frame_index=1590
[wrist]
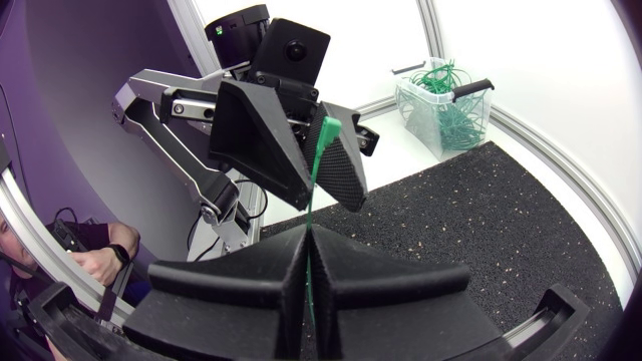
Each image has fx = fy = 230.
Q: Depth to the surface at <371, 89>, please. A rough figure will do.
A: 0.7 m.
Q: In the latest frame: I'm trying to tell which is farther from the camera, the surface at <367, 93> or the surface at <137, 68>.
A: The surface at <137, 68>.
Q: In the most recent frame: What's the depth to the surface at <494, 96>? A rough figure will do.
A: 0.5 m.
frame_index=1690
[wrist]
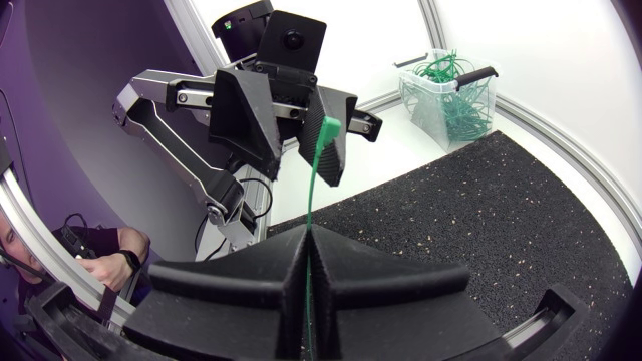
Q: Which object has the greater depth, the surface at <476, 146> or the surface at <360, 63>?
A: The surface at <360, 63>.
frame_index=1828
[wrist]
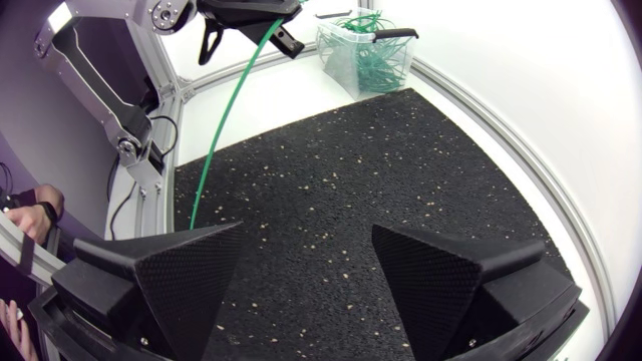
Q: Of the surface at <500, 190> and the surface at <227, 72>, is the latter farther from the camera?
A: Yes.
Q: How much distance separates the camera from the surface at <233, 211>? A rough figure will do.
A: 0.3 m.
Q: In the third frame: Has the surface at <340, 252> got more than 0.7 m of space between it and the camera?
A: No.
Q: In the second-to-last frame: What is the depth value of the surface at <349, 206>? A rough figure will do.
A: 0.4 m.
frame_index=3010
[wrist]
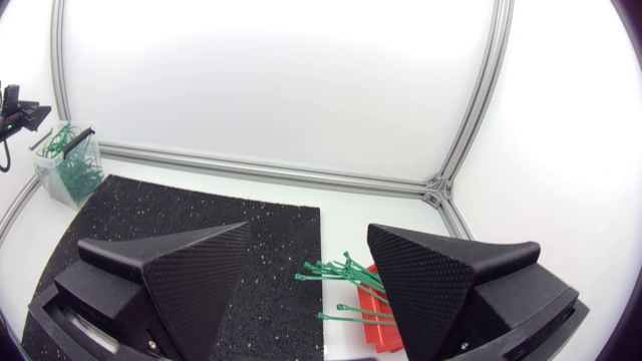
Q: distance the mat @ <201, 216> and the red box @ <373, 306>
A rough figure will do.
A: 0.4 m.
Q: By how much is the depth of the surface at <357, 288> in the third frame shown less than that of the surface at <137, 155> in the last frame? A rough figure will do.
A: 0.3 m.
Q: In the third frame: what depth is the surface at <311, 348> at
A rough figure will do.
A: 0.2 m.
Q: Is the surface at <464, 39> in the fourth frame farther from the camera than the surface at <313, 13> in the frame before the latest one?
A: No.
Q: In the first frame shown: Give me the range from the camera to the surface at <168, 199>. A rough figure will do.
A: 1.6 m.
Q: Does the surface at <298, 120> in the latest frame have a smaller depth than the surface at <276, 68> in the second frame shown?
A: No.
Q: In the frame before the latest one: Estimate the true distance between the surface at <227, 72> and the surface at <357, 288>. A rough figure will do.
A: 0.7 m.
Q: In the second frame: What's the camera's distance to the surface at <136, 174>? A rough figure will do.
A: 1.3 m.
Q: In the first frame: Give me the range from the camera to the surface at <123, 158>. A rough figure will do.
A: 1.2 m.
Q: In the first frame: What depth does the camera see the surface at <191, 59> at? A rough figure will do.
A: 2.2 m.
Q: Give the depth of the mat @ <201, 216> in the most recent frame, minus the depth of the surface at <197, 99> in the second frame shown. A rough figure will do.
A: 0.3 m.
